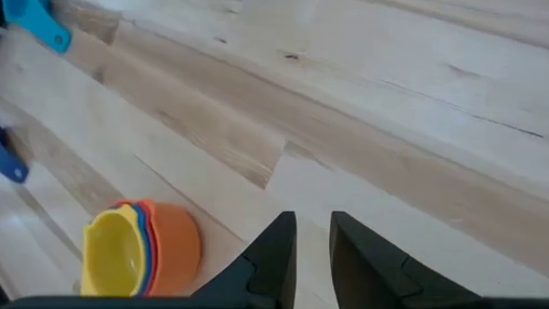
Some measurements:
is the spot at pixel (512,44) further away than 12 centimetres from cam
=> Yep.
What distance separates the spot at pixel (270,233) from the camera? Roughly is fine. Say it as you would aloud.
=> Nine centimetres.
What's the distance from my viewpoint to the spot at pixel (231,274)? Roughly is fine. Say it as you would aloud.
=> Seven centimetres.
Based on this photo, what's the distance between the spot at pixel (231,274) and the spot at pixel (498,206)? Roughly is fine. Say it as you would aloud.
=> Nineteen centimetres.
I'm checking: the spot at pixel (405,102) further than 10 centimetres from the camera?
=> Yep.
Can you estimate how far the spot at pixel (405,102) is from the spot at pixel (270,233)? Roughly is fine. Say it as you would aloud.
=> Seventeen centimetres.
